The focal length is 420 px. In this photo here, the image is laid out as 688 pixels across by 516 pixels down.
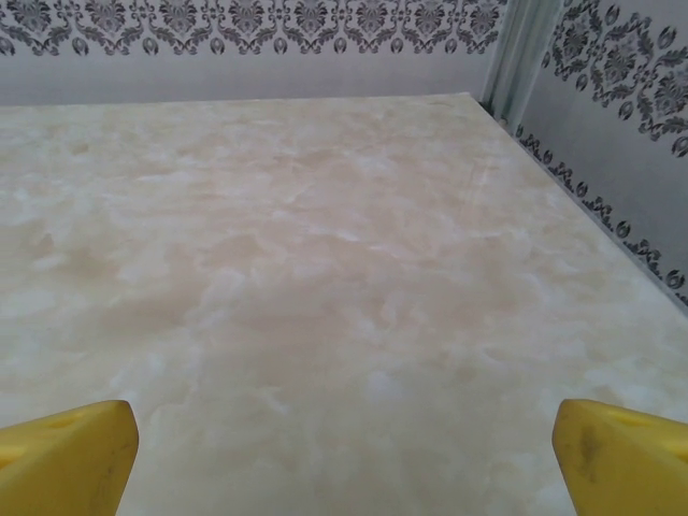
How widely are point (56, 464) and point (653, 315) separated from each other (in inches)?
11.22

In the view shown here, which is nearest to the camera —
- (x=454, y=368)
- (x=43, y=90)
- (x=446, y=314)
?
(x=454, y=368)

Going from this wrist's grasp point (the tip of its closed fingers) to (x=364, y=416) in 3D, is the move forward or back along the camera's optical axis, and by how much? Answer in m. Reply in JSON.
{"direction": "forward", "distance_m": 0.094}

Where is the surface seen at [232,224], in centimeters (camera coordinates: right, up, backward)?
(-7.3, 2.5, -27.7)

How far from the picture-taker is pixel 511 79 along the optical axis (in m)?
0.46

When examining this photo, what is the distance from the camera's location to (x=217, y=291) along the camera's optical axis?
0.23 meters

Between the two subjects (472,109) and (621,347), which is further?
(472,109)

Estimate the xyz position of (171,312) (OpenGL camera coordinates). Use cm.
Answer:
(-9.1, -2.6, -22.2)

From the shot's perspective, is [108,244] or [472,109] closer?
[108,244]

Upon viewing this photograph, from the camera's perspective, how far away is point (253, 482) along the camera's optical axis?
0.17 meters

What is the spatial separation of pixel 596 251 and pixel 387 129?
0.666ft

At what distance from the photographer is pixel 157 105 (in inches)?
15.54

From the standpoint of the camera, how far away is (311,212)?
0.29 metres

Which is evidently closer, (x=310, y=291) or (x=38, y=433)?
(x=38, y=433)

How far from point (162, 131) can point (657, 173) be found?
15.81 inches

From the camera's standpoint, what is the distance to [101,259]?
24.6 cm

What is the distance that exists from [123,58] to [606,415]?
0.46 metres

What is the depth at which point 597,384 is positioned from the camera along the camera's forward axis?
20.7cm

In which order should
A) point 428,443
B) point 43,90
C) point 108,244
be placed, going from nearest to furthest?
point 428,443
point 108,244
point 43,90

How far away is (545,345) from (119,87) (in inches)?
16.83

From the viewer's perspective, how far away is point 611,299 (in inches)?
9.84

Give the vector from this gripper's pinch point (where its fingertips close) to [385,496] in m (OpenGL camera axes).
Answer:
(0.015, -0.056, -0.071)

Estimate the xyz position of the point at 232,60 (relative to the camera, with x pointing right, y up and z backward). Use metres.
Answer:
(-0.109, 0.198, -0.412)

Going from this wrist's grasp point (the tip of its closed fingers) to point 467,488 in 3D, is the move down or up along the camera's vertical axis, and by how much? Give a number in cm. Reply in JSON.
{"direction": "down", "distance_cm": 5.5}

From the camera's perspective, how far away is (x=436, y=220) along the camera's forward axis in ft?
0.96

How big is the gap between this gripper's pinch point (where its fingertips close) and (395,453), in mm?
97

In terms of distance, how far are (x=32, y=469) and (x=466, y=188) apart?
310 mm
